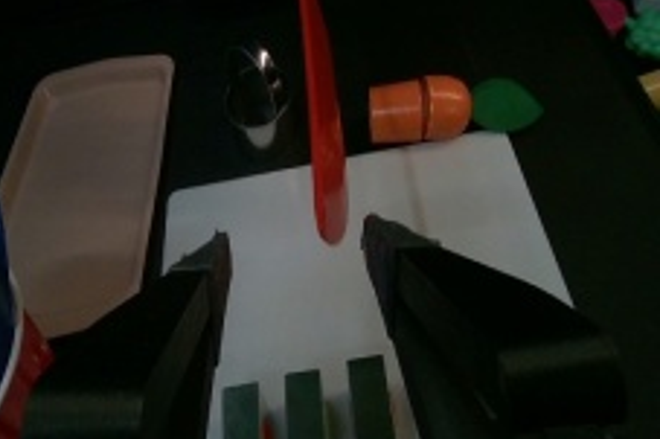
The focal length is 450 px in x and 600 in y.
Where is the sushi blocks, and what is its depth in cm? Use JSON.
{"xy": [289, 423], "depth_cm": 22.6}
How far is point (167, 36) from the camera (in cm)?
46.0
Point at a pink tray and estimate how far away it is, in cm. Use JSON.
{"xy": [79, 161], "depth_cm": 39.2}
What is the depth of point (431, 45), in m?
0.40
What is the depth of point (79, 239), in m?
0.35
